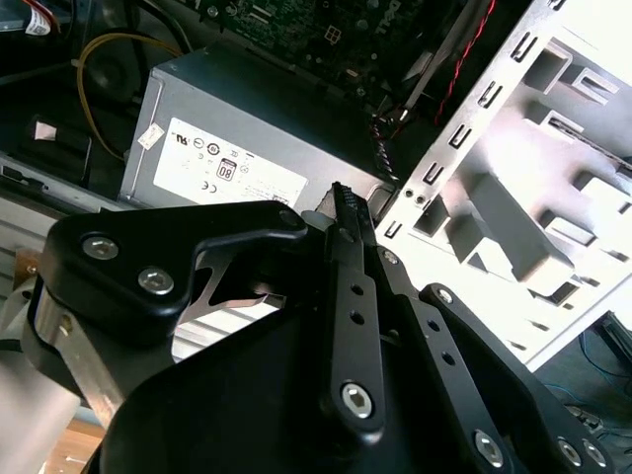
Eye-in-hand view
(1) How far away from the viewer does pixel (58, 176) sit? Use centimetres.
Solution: That's 21.7 centimetres.
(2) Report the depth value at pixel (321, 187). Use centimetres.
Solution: Maybe 21.8 centimetres.
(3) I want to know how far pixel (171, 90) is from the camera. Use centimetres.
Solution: Pixel (171, 90) sits about 19.4 centimetres away.
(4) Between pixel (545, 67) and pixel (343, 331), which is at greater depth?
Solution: That's pixel (545, 67).
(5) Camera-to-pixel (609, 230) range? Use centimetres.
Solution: Close to 39.7 centimetres.
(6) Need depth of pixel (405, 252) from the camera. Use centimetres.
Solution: It's about 42.9 centimetres away.
